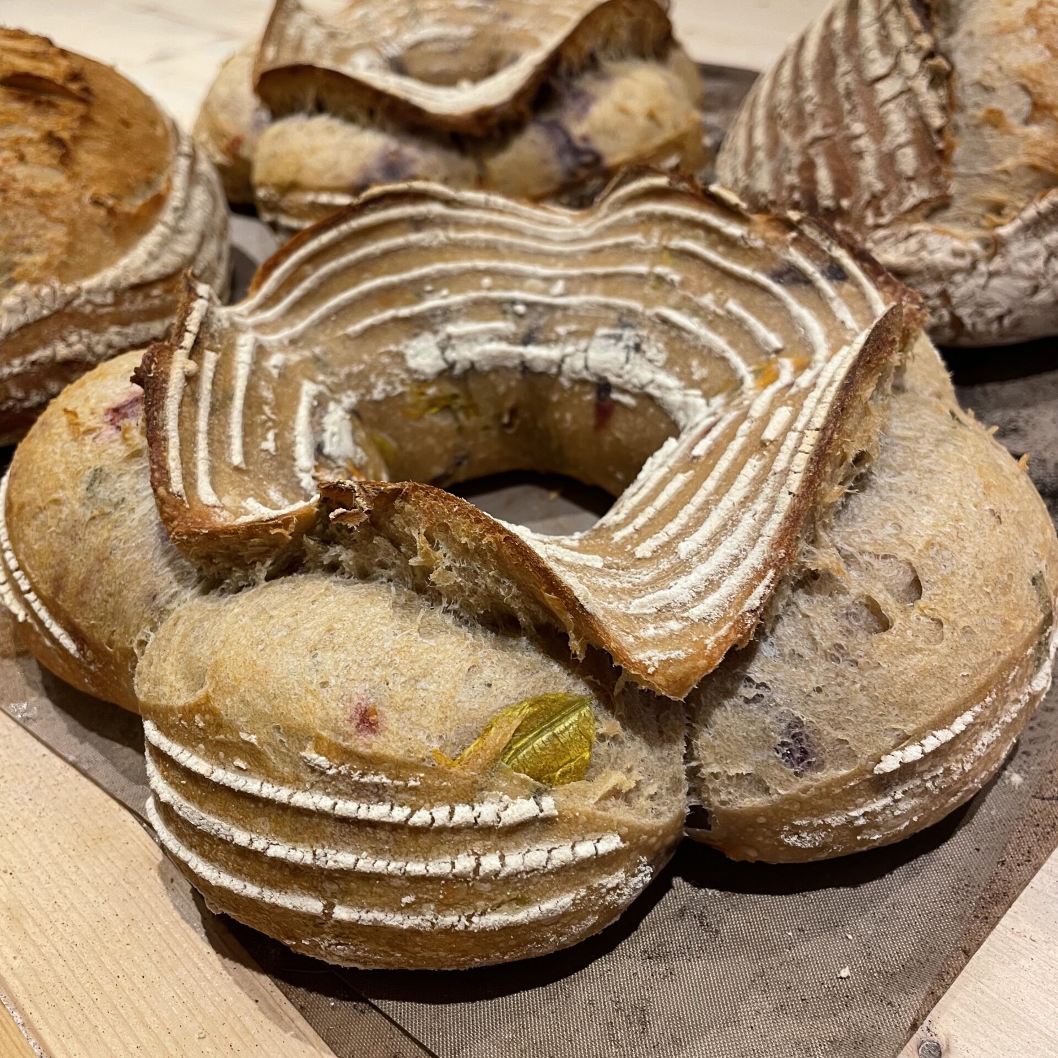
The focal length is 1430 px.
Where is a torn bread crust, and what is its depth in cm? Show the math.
Location: (653, 354)
Edges: (145, 390), (880, 390)
Size in the image = 880 - 145 = 735 px
Physical size: about 17.5 cm
Depth = focal length * physical size / size in the image = 1430 * 17.5 / 735 = 34.0 cm
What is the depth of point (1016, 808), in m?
0.32
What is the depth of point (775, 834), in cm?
29.4
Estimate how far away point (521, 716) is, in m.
0.28
